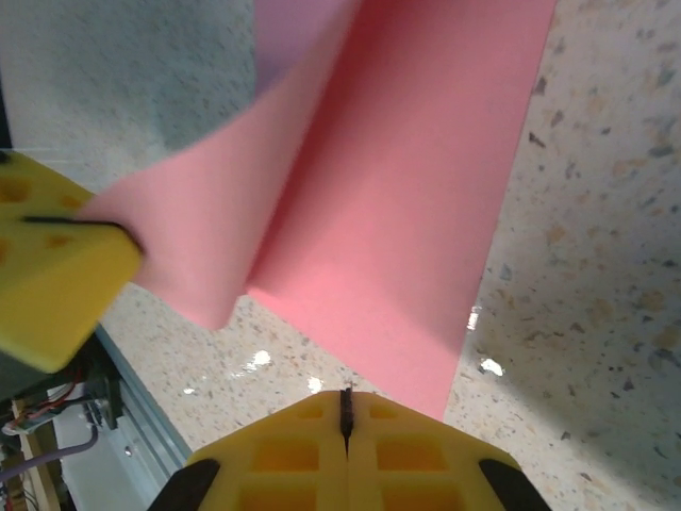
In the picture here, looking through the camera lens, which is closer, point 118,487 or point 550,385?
point 550,385

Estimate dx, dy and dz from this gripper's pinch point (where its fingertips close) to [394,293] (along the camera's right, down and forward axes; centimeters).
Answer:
(1.3, -2.5, 2.5)

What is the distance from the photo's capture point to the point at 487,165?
0.091m

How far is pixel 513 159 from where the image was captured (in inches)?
3.44

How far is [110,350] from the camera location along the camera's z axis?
36.9 centimetres

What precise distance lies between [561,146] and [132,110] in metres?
0.223

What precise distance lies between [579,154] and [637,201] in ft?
0.043

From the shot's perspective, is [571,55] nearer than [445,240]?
Yes

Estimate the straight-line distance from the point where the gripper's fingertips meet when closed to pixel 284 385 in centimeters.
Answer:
8.2

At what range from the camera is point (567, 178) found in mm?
81

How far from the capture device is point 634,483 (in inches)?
3.25

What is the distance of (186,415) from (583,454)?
233 mm

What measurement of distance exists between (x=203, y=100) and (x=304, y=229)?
77 millimetres

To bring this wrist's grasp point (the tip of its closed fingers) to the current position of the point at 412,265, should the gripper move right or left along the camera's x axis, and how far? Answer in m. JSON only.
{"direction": "right", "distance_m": 0.017}

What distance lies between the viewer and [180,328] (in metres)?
0.238

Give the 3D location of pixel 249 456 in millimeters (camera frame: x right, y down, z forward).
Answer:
(-14, 31, 65)

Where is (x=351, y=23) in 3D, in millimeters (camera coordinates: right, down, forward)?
(3, -63, 110)

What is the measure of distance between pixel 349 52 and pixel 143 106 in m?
0.150

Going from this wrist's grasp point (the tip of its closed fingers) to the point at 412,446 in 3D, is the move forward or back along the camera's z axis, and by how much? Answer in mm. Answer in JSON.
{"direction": "back", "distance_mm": 22}

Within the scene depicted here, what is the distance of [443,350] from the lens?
4.32 inches

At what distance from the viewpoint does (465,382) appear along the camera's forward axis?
0.350 feet

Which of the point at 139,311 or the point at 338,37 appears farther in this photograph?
the point at 139,311

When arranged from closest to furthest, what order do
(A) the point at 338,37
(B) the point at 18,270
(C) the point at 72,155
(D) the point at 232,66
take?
(B) the point at 18,270, (A) the point at 338,37, (D) the point at 232,66, (C) the point at 72,155

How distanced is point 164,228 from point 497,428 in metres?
0.098

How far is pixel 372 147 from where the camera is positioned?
0.370 feet

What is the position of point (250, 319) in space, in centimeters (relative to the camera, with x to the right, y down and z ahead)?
(-3.9, 2.6, 17.9)

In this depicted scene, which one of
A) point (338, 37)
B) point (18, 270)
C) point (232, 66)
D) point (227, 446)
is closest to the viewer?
point (227, 446)
